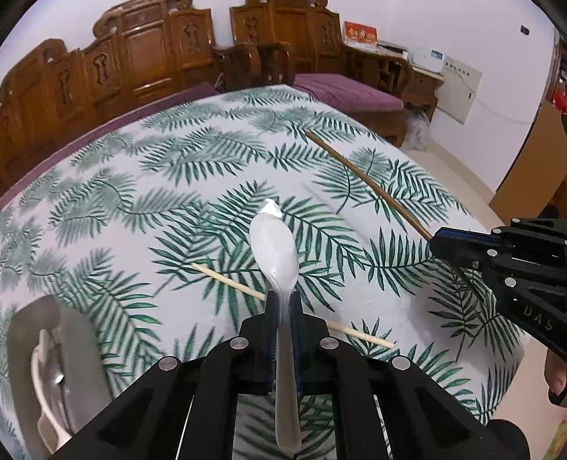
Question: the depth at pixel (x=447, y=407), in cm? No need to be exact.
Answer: Roughly 4 cm from the viewpoint.

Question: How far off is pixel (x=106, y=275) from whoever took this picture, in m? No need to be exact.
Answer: Roughly 0.19 m.

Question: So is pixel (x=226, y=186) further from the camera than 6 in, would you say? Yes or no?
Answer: Yes

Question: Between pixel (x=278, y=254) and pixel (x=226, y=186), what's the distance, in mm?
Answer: Approximately 175 mm.

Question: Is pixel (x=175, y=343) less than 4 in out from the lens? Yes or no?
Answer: No

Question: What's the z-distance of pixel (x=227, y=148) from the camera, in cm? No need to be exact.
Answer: Roughly 34 cm.

